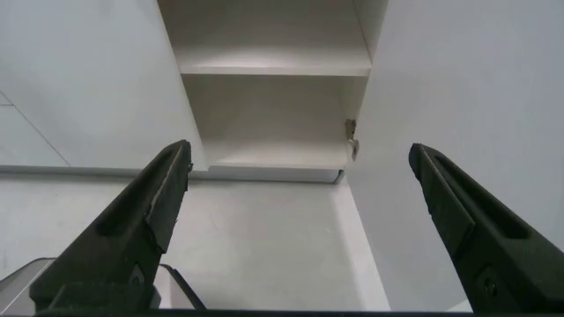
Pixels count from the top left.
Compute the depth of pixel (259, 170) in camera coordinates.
The camera is 80.6 cm from pixel (259, 170).
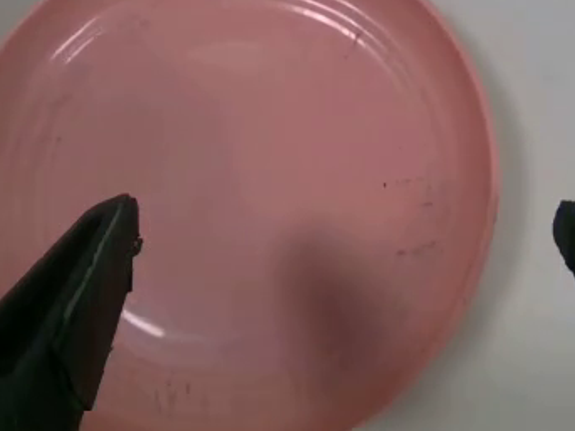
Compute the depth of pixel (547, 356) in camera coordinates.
The camera is 17.9 cm from pixel (547, 356).
